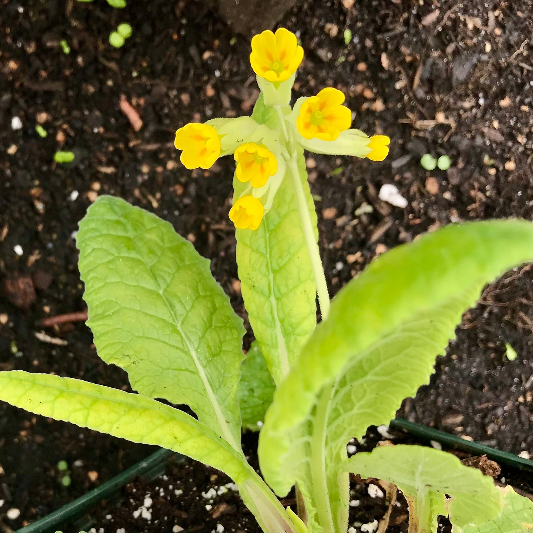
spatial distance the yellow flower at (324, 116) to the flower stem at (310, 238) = 0.026m
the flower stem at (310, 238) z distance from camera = 0.167m
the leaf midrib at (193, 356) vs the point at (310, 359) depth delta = 0.068m
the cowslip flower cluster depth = 0.170m
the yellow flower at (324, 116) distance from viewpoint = 0.157m
